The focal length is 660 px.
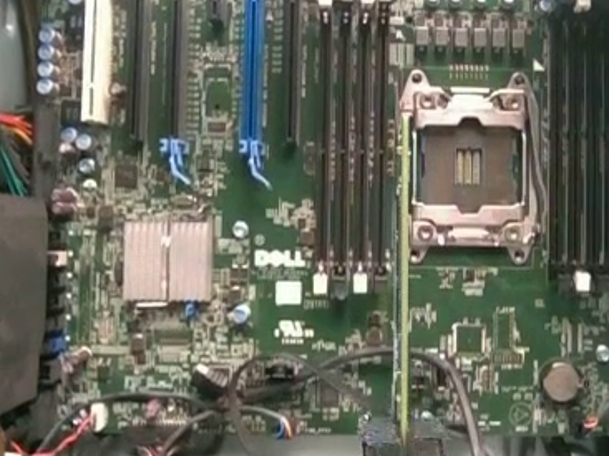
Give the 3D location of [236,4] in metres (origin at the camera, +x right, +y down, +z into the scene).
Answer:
(-0.037, -0.122, 0.354)

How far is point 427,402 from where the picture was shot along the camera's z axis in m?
0.35

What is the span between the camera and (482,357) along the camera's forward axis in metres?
0.35

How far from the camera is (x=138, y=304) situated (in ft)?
1.16

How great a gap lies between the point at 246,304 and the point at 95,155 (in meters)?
0.11

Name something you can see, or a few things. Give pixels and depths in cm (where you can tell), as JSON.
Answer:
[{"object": "processor socket", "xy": [470, 164], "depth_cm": 34.3}, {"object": "ram", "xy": [405, 281]}, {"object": "ribbed silver heat sink", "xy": [166, 261], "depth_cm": 35.3}, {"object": "motherboard", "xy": [505, 349], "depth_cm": 34.7}]

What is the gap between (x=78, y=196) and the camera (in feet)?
1.19

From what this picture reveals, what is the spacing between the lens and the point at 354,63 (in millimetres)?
347

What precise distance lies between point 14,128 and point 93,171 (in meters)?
0.05

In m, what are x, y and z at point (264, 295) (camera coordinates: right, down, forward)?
(-0.020, 0.036, 0.355)

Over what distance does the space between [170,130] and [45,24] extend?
0.297 ft

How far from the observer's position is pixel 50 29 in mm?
354

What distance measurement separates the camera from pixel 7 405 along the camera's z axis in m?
0.31

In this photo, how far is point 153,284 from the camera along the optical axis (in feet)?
1.16

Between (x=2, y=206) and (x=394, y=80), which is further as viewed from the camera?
(x=394, y=80)

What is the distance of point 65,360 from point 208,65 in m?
0.17

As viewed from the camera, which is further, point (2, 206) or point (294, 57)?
point (294, 57)
